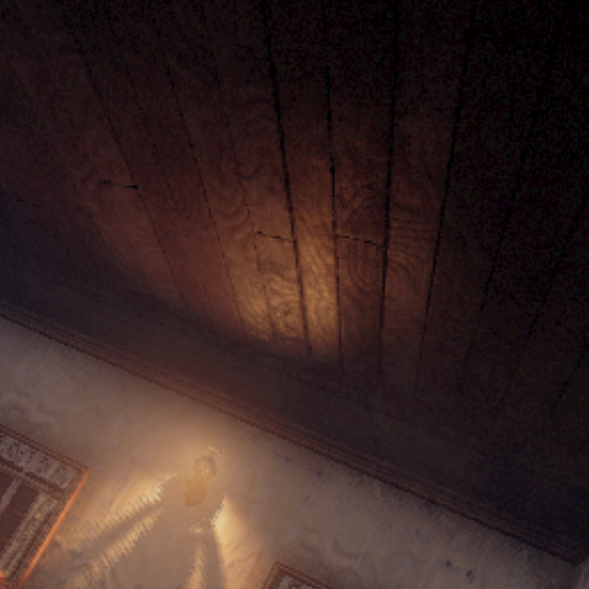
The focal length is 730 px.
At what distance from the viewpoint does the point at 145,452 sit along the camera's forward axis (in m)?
8.25

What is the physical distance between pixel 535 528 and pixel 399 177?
4729 millimetres

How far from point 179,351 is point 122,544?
224 cm

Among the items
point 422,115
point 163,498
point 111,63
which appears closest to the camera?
point 422,115

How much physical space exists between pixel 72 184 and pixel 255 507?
12.9 ft

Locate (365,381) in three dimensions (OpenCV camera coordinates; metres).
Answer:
(0.60, 0.79, 6.48)

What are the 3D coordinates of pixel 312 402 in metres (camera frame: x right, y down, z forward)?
(0.17, 1.12, 7.44)

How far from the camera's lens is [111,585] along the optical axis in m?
7.43

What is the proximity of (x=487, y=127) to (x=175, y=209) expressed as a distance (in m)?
2.58

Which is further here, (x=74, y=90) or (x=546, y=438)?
(x=546, y=438)

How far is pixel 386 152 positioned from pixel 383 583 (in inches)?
192

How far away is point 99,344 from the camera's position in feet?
29.5

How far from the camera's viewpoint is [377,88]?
3.79m

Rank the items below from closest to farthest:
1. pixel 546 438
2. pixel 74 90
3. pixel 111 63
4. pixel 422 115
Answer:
pixel 422 115 < pixel 111 63 < pixel 74 90 < pixel 546 438

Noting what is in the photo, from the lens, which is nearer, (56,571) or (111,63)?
(111,63)

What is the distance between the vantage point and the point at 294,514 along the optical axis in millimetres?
7724

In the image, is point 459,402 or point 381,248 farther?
point 459,402

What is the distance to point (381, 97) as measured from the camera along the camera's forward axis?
12.5 ft

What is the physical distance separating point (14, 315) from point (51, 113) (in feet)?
15.8

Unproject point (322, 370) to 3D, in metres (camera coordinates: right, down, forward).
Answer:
(0.23, 0.71, 6.70)

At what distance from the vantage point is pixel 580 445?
18.6 feet

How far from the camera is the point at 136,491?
8.00m

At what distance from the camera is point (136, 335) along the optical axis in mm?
8244
